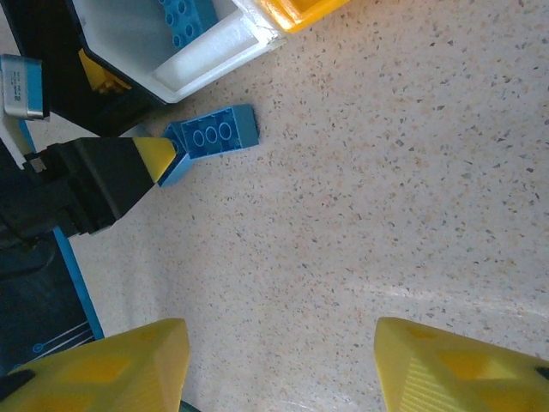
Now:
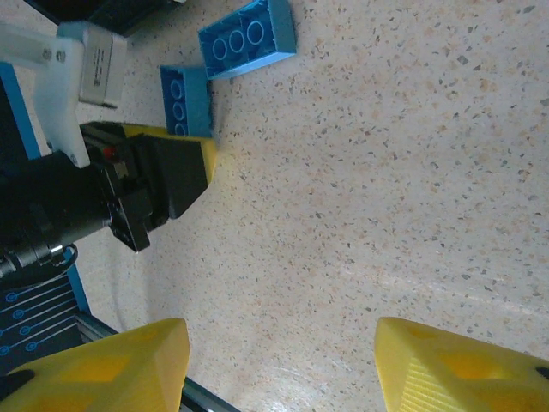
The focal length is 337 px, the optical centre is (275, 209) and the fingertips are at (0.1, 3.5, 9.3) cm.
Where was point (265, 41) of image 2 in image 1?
[232, 138]
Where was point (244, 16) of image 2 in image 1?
[215, 117]
